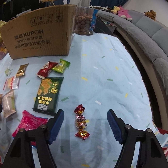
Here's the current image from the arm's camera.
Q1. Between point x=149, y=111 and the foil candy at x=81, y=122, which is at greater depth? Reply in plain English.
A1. Point x=149, y=111 is further.

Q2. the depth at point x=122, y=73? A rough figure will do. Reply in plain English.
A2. I'd estimate 21 cm.

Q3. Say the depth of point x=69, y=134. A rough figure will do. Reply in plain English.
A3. It's 12 cm away.

